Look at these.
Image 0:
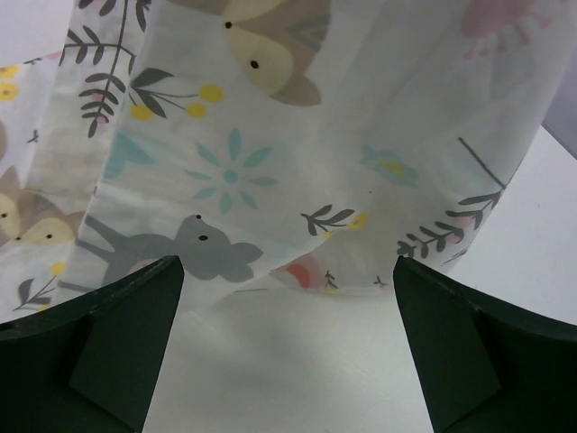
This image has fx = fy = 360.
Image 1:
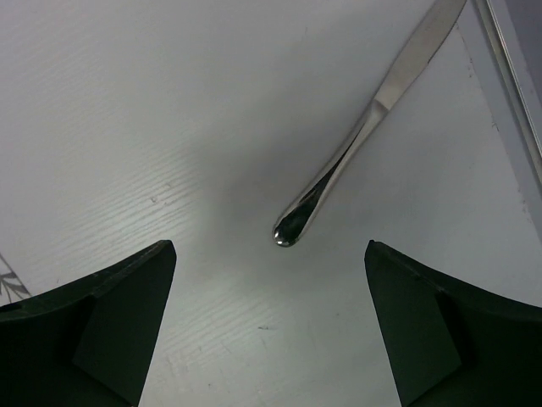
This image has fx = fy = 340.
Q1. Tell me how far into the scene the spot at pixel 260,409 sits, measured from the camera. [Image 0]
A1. Approx. 235 mm

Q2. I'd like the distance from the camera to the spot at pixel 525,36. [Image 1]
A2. Approx. 200 mm

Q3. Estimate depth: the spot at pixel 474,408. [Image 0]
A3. Approx. 84 mm

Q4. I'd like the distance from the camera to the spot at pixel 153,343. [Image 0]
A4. Approx. 121 mm

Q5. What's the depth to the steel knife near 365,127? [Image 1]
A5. Approx. 189 mm

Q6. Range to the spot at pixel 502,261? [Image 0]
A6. Approx. 339 mm

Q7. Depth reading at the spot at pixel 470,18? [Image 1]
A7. Approx. 191 mm

